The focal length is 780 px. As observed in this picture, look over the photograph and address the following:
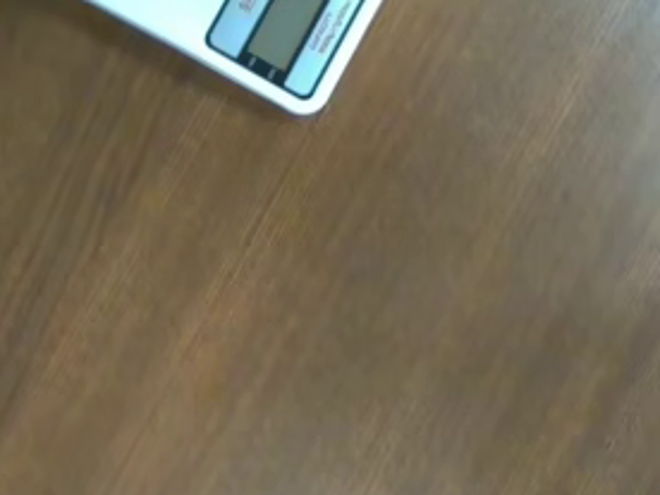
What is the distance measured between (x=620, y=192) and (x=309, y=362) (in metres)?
0.172

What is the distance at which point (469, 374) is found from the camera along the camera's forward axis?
1.235ft

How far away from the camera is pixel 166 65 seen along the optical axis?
37.1cm

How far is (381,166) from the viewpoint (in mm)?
375

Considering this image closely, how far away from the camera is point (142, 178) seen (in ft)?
1.214

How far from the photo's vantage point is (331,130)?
37.4 centimetres

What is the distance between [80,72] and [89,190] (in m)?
0.057

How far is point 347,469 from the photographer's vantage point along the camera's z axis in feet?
1.226

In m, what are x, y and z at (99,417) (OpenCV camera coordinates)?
(-0.109, 0.080, 0.369)

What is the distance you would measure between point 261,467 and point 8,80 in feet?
0.727

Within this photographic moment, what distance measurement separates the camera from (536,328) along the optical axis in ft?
1.239

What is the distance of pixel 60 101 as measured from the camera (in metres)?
0.369

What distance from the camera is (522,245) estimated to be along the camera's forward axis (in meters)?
0.378

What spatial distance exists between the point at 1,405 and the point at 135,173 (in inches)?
4.98

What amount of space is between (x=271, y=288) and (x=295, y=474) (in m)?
0.089

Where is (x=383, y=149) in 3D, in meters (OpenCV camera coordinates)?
(0.026, -0.048, 0.375)

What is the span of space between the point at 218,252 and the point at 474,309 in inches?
4.95

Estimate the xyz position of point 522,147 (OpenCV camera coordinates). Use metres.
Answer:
(0.093, -0.049, 0.378)
